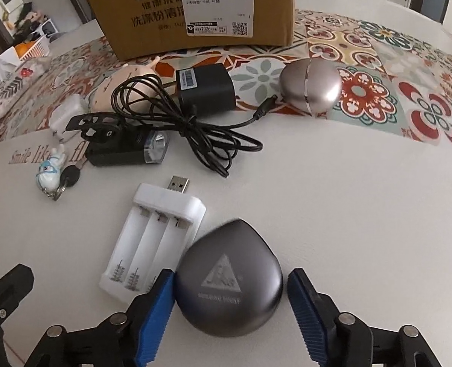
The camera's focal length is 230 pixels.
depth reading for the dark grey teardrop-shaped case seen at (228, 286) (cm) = 9.6
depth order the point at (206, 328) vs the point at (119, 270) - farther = point at (119, 270)
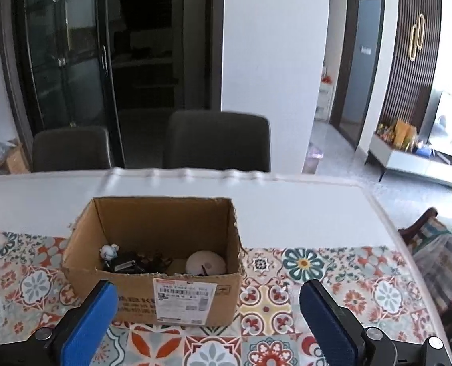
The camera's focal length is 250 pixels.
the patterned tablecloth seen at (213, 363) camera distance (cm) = 29.6
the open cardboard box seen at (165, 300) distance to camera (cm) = 28.6
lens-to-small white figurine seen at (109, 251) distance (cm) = 37.9
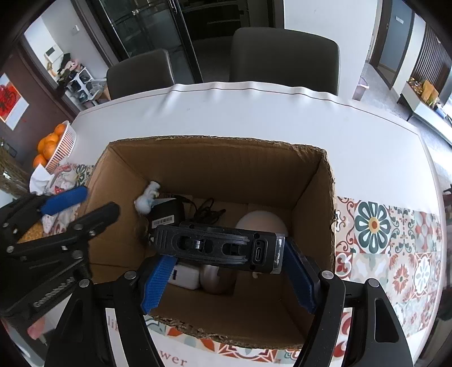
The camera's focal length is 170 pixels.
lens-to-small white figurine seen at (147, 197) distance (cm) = 22.9
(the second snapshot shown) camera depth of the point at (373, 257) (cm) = 48.5
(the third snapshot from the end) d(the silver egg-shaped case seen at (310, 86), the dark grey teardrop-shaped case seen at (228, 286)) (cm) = 14.5
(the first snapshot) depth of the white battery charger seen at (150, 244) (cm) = 13.6
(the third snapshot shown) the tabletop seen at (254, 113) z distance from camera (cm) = 34.8
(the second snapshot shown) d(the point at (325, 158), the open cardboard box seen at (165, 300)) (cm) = 257.9
